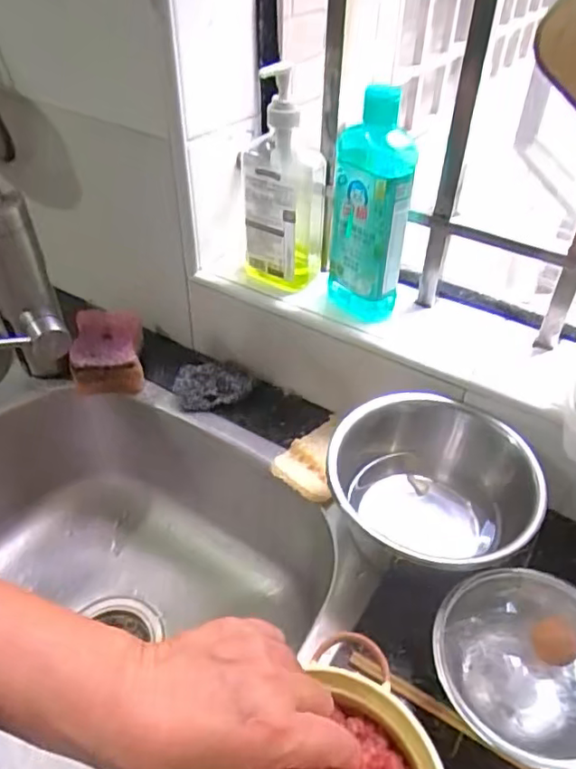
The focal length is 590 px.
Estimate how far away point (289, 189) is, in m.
0.553
